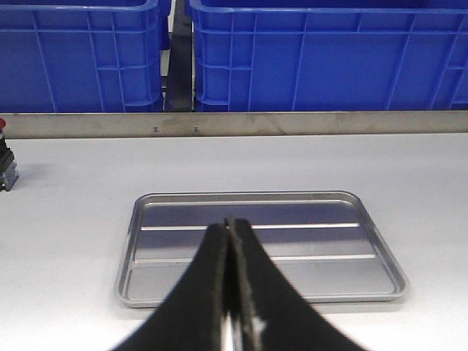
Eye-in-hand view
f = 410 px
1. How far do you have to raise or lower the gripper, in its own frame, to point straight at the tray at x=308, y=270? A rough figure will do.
You'd move 6 in down.
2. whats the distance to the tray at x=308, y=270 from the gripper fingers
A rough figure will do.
My estimate: 10 in.
